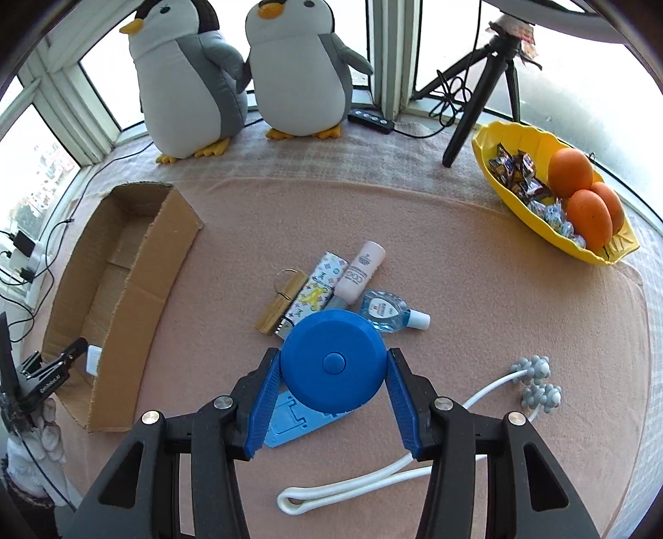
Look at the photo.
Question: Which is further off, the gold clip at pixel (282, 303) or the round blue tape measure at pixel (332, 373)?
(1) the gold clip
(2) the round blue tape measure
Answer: 1

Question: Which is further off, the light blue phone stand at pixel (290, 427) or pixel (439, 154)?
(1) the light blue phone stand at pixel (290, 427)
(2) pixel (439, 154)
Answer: 2

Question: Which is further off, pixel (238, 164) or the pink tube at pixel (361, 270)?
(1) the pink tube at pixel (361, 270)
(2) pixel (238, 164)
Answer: 2

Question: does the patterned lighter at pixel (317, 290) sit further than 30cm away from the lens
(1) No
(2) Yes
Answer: 1

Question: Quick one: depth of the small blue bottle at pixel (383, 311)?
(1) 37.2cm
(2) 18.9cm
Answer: 2

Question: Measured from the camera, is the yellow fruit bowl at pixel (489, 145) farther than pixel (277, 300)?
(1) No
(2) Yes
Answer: 2

